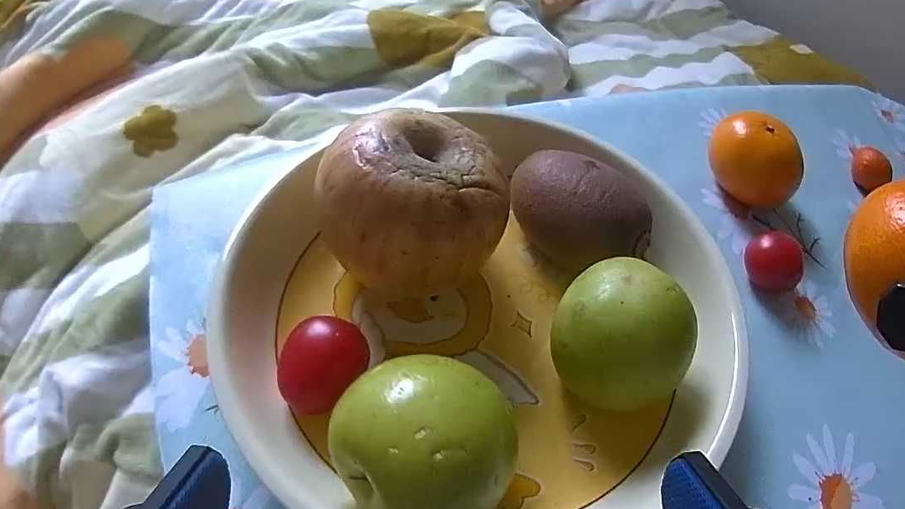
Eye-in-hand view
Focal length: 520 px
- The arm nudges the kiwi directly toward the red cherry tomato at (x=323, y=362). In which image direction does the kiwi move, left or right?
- Left.
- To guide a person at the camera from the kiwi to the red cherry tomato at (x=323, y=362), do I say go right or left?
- Left.
